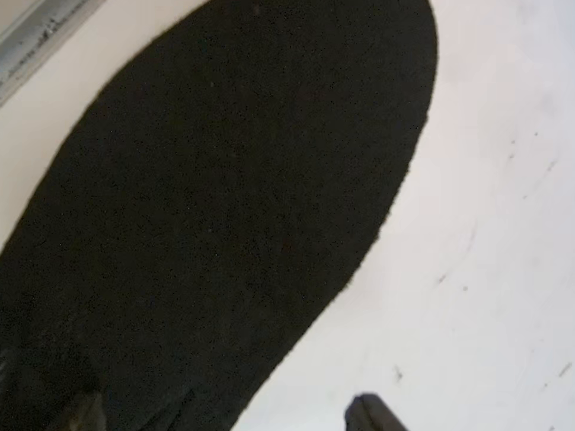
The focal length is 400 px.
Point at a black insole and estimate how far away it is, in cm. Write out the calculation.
Position in the image: (201, 222)
Opposite edges: (29, 203), (281, 358)
Span in pixels = √((281 − 29)² + (358 − 203)²) = 296 px
Actual span ≈ 7.3 cm
Distance from the camera = focal length × actual span ÷ span in pixels = 400 × 7.3 ÷ 296 = 9.9 cm
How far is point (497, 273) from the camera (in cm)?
14.0
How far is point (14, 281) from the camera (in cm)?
8.8
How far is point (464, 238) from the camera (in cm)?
13.4
